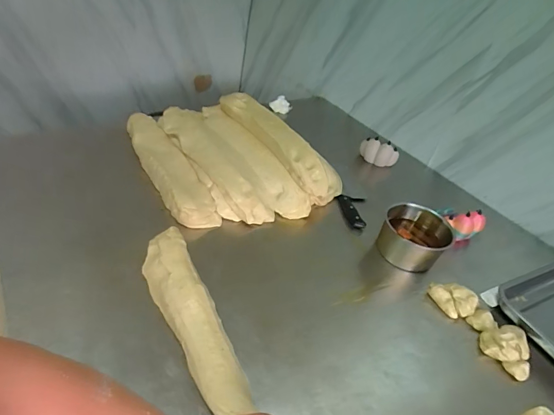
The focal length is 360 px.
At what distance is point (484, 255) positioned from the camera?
40.95 inches

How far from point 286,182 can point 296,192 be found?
4.6 cm

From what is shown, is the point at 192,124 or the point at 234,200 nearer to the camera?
the point at 234,200

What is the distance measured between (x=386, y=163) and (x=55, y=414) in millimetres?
1198

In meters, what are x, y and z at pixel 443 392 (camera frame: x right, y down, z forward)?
(0.289, 0.322, 0.639)

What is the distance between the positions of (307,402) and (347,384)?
83mm

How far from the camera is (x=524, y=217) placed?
110.9cm

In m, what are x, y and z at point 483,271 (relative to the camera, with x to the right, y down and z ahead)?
(0.558, 0.175, 1.002)

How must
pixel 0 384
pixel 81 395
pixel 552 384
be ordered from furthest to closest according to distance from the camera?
pixel 552 384 > pixel 81 395 > pixel 0 384

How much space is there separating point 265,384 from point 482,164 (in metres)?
0.997

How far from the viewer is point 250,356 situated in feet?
2.037

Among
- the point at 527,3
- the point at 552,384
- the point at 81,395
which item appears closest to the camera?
the point at 81,395

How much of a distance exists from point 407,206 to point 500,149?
42.5 centimetres

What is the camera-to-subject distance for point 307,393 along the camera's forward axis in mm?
588

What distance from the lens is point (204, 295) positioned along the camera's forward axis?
0.647m

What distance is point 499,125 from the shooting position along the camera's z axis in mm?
1101

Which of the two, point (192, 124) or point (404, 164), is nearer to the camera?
point (192, 124)

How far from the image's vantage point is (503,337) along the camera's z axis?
2.346ft

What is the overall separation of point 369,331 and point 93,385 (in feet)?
1.736

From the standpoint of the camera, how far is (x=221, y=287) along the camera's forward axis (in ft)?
2.462

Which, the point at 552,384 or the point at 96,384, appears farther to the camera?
the point at 552,384

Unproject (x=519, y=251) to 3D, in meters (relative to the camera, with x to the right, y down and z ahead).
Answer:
(0.666, 0.122, 1.022)

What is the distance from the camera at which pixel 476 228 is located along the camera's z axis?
97.6 cm
